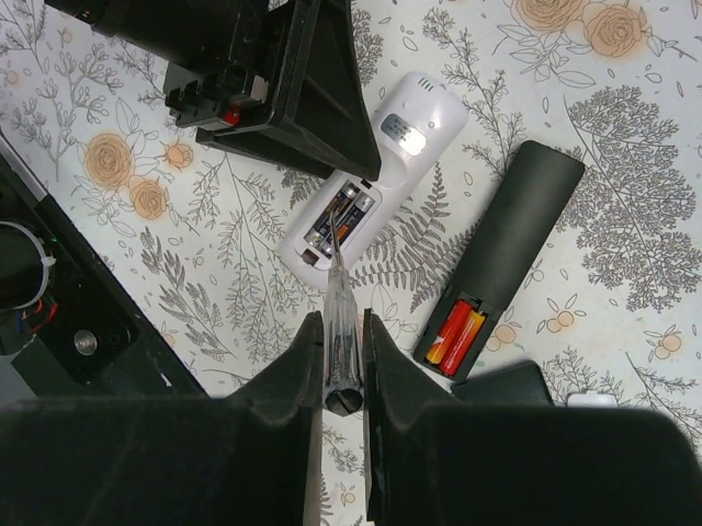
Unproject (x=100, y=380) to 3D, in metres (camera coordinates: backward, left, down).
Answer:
(-0.335, 0.197, 0.089)

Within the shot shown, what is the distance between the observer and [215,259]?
11.83 inches

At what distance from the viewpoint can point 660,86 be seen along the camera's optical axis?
234mm

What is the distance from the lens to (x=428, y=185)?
0.873 feet

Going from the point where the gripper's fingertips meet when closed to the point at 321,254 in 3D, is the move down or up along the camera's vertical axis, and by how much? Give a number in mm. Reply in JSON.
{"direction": "up", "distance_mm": 27}

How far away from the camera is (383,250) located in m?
0.277

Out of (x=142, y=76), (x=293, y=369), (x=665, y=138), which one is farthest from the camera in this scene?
(x=142, y=76)

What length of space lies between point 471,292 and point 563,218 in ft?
0.228

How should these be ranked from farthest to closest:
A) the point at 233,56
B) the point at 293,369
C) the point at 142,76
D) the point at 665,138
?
the point at 142,76
the point at 665,138
the point at 233,56
the point at 293,369

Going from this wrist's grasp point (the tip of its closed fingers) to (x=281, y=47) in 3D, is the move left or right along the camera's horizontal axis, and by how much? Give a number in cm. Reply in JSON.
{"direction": "left", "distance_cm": 2.6}

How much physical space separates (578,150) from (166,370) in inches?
12.49

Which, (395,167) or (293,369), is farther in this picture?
(395,167)

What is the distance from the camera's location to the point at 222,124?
7.34 inches

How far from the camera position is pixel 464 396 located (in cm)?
27.4

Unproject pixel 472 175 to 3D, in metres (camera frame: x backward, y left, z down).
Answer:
(-0.260, -0.073, -0.056)

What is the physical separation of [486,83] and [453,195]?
67 mm

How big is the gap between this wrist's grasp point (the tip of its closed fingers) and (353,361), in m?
0.030

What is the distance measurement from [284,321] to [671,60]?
27.4 cm

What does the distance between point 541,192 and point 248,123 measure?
0.534 feet

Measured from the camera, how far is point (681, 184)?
0.239 meters

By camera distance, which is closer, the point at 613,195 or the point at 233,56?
the point at 233,56

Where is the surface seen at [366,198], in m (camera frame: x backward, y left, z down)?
(-0.254, -0.009, -0.040)

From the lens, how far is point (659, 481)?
0.030 m

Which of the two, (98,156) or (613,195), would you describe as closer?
(613,195)

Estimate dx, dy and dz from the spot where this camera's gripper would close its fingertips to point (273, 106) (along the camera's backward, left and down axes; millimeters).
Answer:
(-19, 29, -82)

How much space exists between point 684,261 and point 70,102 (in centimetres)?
41.3

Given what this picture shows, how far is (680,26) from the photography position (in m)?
0.229
